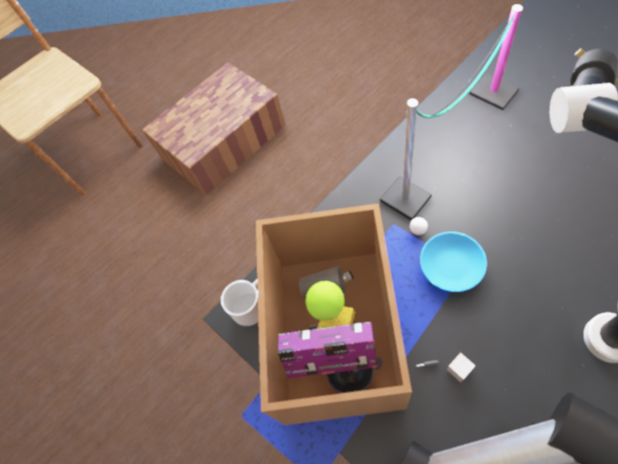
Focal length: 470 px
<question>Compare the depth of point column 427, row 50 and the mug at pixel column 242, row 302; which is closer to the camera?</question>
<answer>the mug at pixel column 242, row 302</answer>
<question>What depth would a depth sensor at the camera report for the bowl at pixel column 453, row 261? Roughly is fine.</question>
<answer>111 centimetres</answer>
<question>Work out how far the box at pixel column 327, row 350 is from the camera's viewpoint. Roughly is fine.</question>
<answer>85 centimetres</answer>
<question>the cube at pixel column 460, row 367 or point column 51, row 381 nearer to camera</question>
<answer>the cube at pixel column 460, row 367</answer>
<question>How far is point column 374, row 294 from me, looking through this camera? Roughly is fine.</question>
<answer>111 centimetres</answer>
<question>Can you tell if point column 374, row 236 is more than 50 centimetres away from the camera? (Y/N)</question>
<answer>Y</answer>
